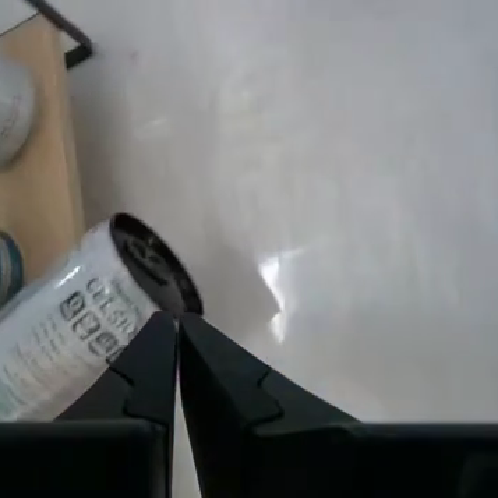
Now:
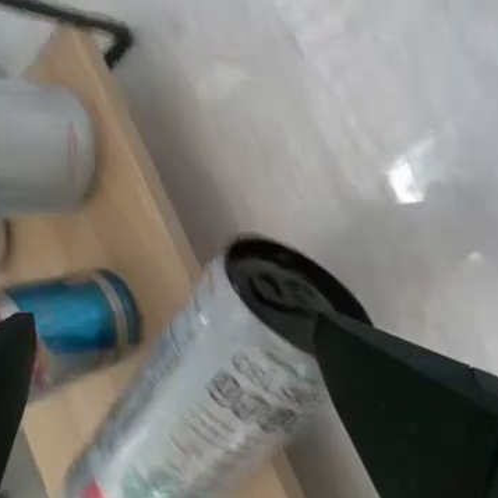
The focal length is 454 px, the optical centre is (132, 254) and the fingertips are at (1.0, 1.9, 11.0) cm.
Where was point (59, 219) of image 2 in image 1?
out of view
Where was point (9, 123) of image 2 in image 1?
out of view
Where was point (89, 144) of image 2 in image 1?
[28, 119]
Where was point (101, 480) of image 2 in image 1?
out of view
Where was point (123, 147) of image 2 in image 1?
[56, 132]
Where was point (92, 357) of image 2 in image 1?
out of view
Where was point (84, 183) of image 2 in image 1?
[11, 150]
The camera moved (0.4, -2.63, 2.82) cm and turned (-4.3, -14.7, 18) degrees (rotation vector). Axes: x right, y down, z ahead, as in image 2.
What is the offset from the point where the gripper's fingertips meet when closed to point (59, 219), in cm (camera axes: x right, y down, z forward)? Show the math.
Match in image 1: out of view, so can't triangulate
Depth by eye ≈ 25.6 cm
Right of the camera = (x − centre x) × depth / focal length = (59 − 132) × 25.6 / 454 = -4.1 cm
Down from the camera = (y − centre y) × depth / focal length = (219 − 254) × 25.6 / 454 = -2.0 cm
Offset = (right, down, depth) − fingertips = (-4.1, -2.0, 25.6) − (1.0, 1.9, 11.0) = (-5.1, -3.9, 14.6) cm
Between the fingers? no
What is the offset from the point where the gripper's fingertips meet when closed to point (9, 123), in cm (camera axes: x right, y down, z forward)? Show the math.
Match in image 1: out of view, so can't triangulate
Depth by eye ≈ 18.3 cm
Right of the camera = (x − centre x) × depth / focal length = (9 − 132) × 18.3 / 454 = -5.0 cm
Down from the camera = (y − centre y) × depth / focal length = (123 − 254) × 18.3 / 454 = -5.3 cm
Offset = (right, down, depth) − fingertips = (-5.0, -5.3, 18.3) − (1.0, 1.9, 11.0) = (-6.0, -7.2, 7.3) cm
Between the fingers? no
